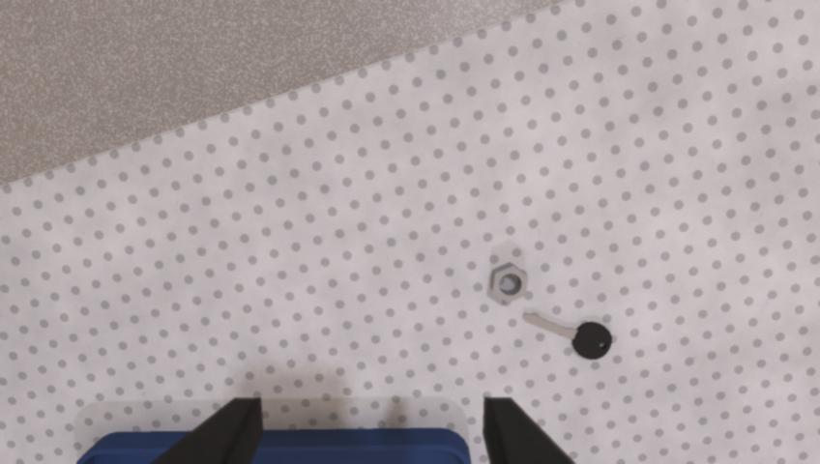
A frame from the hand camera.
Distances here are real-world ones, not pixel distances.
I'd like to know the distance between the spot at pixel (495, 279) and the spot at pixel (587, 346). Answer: 7.2 cm.
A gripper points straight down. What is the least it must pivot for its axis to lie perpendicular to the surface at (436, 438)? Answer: 90°.
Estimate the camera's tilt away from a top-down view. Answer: 10°.
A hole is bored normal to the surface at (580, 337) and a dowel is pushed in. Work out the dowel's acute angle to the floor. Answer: 89°.
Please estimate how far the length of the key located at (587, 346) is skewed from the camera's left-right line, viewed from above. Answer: 31°.
